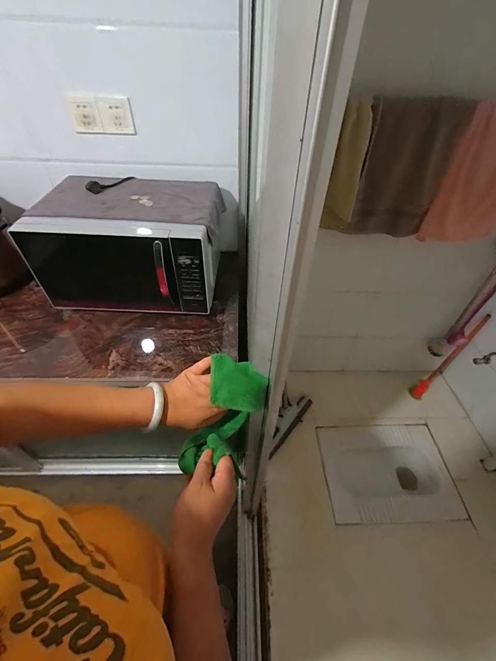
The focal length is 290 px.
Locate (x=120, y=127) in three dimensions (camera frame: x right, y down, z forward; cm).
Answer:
(-35.2, -56.2, 81.2)

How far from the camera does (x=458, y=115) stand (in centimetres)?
73.0

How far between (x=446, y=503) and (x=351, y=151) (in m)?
1.470

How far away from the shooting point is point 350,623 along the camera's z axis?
3.670 ft

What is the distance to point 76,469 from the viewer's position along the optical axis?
1242 mm

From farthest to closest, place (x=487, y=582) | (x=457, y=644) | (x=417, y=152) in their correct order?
(x=487, y=582)
(x=457, y=644)
(x=417, y=152)

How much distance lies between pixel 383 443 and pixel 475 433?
0.435 metres

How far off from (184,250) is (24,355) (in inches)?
20.67

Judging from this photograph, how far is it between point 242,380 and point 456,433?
5.073ft

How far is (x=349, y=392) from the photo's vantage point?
1.590 meters

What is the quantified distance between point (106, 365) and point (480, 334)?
1.617 metres

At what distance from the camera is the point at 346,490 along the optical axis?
1373 millimetres

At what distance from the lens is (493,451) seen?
4.465 feet

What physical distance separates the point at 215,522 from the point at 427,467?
4.856 ft

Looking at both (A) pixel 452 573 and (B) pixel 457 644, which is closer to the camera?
(B) pixel 457 644

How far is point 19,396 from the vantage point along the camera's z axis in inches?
14.12

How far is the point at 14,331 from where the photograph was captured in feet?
2.695

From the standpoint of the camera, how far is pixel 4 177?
94.4 centimetres

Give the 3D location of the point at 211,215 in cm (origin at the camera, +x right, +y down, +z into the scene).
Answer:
(-9.1, -29.0, 73.7)

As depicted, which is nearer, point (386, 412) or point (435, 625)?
point (435, 625)

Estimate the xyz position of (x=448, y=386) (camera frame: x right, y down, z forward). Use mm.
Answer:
(1039, 288, 1524)

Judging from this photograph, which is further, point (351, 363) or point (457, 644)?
point (351, 363)

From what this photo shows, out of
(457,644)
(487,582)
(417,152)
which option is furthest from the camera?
(487,582)
